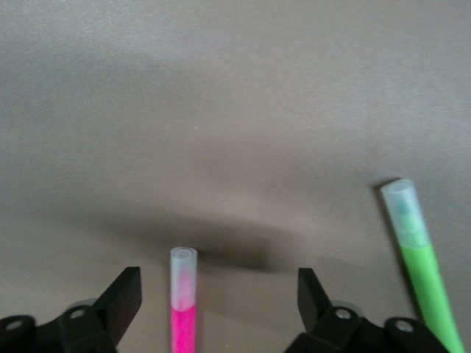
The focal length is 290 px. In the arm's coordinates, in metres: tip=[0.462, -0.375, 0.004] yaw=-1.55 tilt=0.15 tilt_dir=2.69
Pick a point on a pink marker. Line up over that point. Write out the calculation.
Pink marker: at (182, 257)
Spot straight below the gripper: (222, 277)
Error right in the picture ≈ -0.023 m
Error up in the picture ≈ 0.015 m
Picture right, in the arm's axes = (cos(yaw), sin(yaw)) = (cos(-1.55), sin(-1.55)) = (0.021, -1.000)
Picture up, in the arm's axes = (-sin(yaw), cos(yaw)) = (1.000, 0.021)
Move = error right × picture right + error up × picture up = -0.023 × (0.021, -1.000) + 0.015 × (1.000, 0.021) = (0.015, 0.023) m
New position = tip + move = (0.462, -0.375) + (0.015, 0.023) = (0.477, -0.352) m
Distance to move = √(0.015² + 0.023²) = 0.027 m
Lined up to begin with (within 0.02 m)? 0.027 ≥ 0.02, so no
